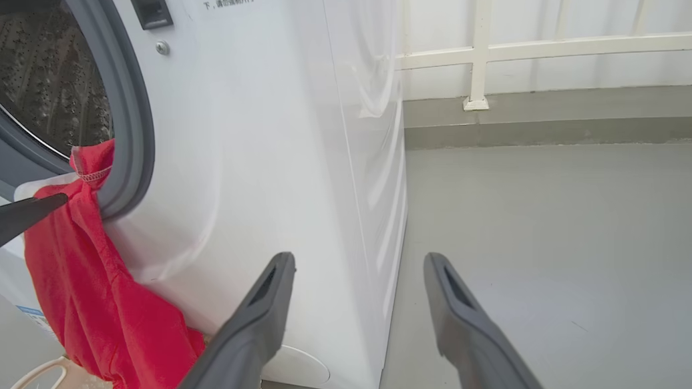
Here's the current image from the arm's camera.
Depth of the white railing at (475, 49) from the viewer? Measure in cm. The camera is 99.4 cm from the white railing at (475, 49).
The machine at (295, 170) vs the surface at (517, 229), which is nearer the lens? That's the machine at (295, 170).
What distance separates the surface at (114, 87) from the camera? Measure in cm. Estimated at 24.1 cm.
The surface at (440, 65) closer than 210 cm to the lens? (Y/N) Y
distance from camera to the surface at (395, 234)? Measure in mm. It's roughly 545 mm from the lens.
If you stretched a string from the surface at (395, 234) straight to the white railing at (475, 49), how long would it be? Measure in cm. My estimate is 72.5 cm.
